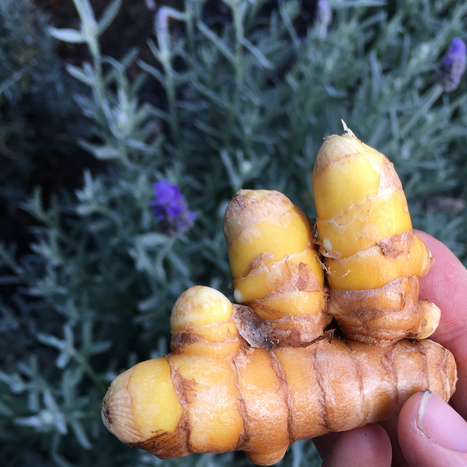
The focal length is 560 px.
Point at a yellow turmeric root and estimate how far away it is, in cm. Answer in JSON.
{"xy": [368, 244], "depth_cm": 13.9}
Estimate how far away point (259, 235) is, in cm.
14.1
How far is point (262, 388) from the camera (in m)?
0.141
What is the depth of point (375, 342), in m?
0.148
